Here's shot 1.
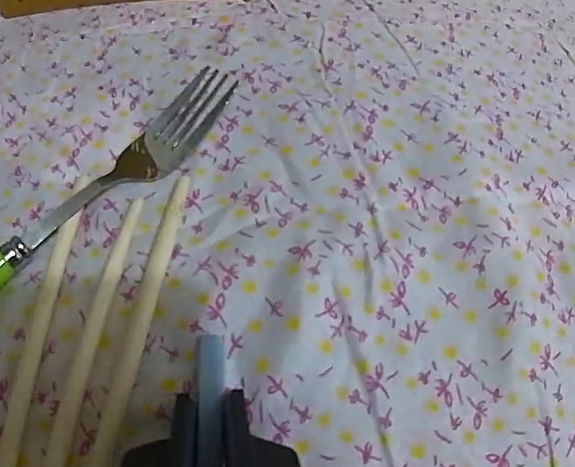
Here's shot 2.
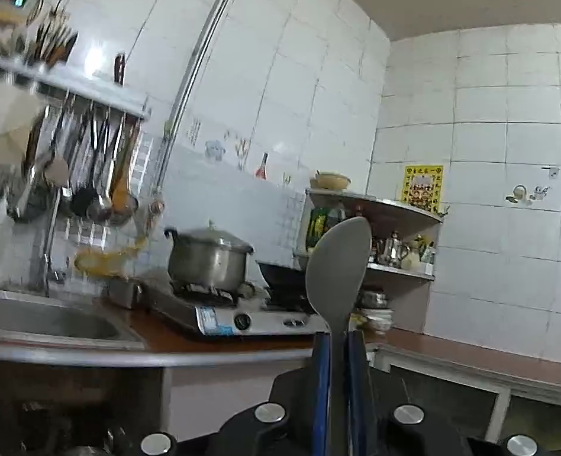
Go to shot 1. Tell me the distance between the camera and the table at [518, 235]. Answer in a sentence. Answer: The estimated depth of the table at [518, 235] from the camera is 6.1 inches.
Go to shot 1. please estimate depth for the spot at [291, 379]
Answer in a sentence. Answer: From the lens, the spot at [291, 379] is about 4.9 inches away.
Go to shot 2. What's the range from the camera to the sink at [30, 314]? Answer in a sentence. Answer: The sink at [30, 314] has a depth from the camera of 28.5 inches.
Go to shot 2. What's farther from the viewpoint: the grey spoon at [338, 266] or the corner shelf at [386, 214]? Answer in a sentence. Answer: In terms of distance to the camera, between the grey spoon at [338, 266] and the corner shelf at [386, 214] the larger belongs to the corner shelf.
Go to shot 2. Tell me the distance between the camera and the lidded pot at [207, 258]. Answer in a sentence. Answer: The distance between the lens and the lidded pot at [207, 258] is 40.7 inches.
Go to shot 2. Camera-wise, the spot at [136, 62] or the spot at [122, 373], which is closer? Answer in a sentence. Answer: Of the spot at [136, 62] and the spot at [122, 373], the lower depth value goes to the spot at [122, 373].
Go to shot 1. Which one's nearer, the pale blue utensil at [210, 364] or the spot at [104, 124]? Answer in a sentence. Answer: Between the pale blue utensil at [210, 364] and the spot at [104, 124], the one closer to the camera is the pale blue utensil at [210, 364].
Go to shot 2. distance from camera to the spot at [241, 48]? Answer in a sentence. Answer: The camera is separated from the spot at [241, 48] by 59.3 inches.
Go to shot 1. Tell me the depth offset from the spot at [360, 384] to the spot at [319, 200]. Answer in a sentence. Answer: The additional distance from the camera to the spot at [319, 200], beyond the spot at [360, 384], is 1.3 inches.
